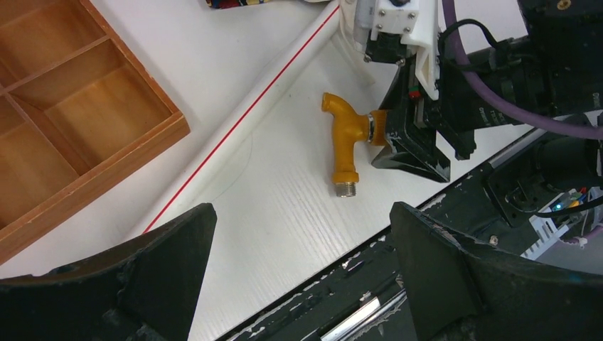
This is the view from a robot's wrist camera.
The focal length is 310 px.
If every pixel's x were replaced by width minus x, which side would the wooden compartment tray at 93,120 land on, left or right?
right
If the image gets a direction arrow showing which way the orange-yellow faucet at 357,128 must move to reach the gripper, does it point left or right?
left
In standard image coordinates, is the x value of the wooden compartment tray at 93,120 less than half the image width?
yes
